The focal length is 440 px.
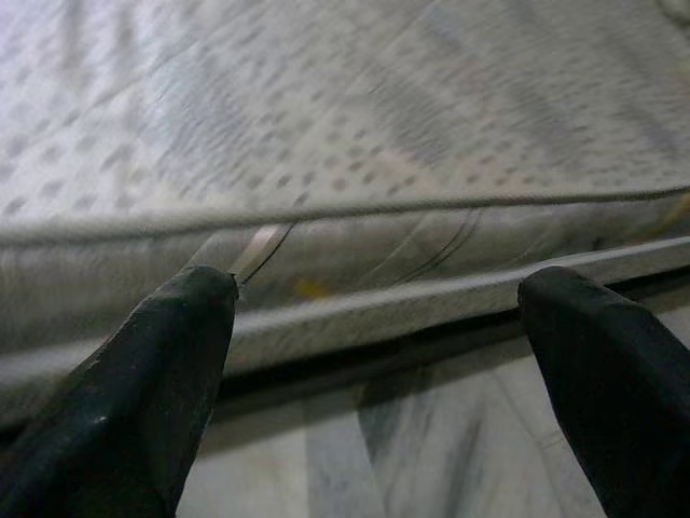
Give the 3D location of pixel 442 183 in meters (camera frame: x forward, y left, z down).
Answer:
(0.309, -0.067, -0.050)

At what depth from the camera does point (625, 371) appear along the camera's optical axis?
0.066m

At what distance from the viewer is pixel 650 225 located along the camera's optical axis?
0.435 metres

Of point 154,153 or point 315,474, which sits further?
point 315,474

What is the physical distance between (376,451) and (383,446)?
1.3 centimetres

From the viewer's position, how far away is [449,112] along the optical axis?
0.350m

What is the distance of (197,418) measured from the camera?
8.1 cm

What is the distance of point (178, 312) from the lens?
0.238ft

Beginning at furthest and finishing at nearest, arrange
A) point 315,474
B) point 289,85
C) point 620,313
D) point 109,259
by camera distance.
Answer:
point 315,474, point 289,85, point 109,259, point 620,313

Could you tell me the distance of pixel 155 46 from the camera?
278 millimetres

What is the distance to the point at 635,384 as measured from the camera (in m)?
0.064

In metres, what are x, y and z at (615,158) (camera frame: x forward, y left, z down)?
(0.410, -0.251, -0.091)

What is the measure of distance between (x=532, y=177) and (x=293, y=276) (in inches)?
8.37

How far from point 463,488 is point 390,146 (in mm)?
565

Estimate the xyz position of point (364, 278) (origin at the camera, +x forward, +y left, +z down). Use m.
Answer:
(0.290, -0.012, 0.016)

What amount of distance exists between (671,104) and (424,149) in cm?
39.0

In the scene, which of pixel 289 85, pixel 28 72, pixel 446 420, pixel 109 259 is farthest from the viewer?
pixel 446 420

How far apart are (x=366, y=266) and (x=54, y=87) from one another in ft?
0.668

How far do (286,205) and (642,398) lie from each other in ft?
0.695

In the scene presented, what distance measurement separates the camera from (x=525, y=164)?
35.5cm

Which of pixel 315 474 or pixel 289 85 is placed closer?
pixel 289 85

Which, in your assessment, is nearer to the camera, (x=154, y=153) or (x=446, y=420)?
(x=154, y=153)

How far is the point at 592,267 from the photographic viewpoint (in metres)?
0.456
